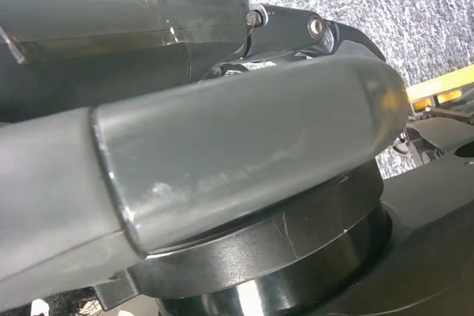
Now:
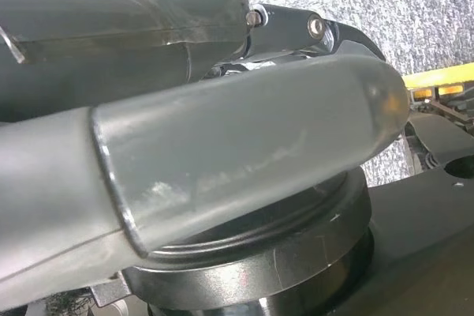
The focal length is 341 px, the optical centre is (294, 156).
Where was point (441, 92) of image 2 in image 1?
[440, 99]
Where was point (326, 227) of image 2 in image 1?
[337, 190]
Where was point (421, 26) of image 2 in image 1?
[410, 40]
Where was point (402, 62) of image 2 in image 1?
hidden
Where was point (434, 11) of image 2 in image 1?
[420, 24]
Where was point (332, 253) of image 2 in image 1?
[346, 219]
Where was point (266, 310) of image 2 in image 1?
[282, 286]
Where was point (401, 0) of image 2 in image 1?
[387, 18]
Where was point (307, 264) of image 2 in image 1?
[321, 229]
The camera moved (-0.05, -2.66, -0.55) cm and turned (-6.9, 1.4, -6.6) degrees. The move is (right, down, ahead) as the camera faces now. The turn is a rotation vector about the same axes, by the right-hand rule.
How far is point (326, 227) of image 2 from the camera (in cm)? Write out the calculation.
In image 1: (337, 190)
Lens distortion: small
With the camera's turn undone = (337, 190) rotated by (6.9, -1.4, 6.6) degrees = (327, 153)
Parallax in y = 153 - 227 = -74 px
Pixels from centre = 153 - 156 = -3 px
Depth = (focal length * move down - pixels from centre * move ahead) / parallax = (341 * (-2.66) - (-3) * (-0.55)) / (-74) = (-907.06 - 1.65) / (-74) = -908.71 / (-74) = 12.3 cm
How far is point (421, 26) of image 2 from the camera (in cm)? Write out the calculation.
In image 1: (410, 40)
Lens distortion: small
With the camera's turn undone = (410, 40) rotated by (6.9, -1.4, 6.6) degrees = (421, 8)
Parallax in y = 8 - 26 = -18 px
Pixels from centre = 8 - 156 = -148 px
Depth = (focal length * move down - pixels from centre * move ahead) / parallax = (341 * (-2.66) - (-148) * (-0.55)) / (-18) = (-907.06 - 81.4) / (-18) = -988.46 / (-18) = 54.9 cm
